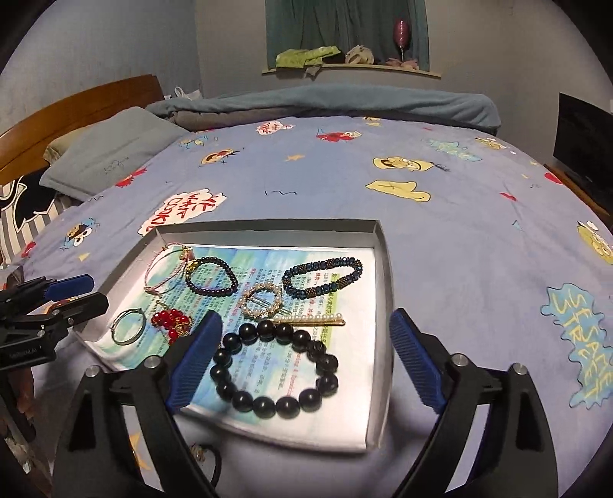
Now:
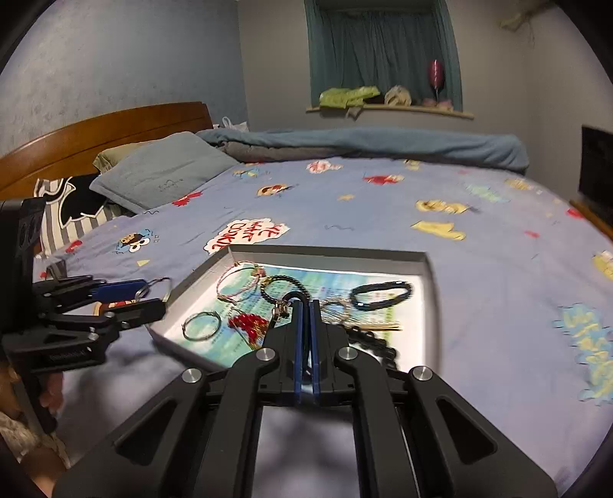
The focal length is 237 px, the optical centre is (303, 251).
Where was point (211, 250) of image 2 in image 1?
[144, 233]
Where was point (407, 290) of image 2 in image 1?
[354, 269]
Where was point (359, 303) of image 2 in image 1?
[294, 289]
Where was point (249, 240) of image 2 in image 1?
[182, 217]
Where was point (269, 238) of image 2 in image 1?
[204, 212]
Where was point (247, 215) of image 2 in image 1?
[186, 187]
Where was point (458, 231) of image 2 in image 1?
[421, 191]
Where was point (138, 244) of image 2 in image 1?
[81, 236]
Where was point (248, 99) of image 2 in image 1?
[202, 66]
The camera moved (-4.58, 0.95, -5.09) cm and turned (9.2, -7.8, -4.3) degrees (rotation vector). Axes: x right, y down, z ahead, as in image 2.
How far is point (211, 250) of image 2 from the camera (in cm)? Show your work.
Same point in image 1: (144, 233)
Lens distortion: too large to triangulate
Depth by eye ≈ 41.6 cm
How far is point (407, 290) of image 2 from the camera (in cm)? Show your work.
Same point in image 1: (354, 269)
Lens distortion: too large to triangulate
Depth by eye ≈ 25.3 cm
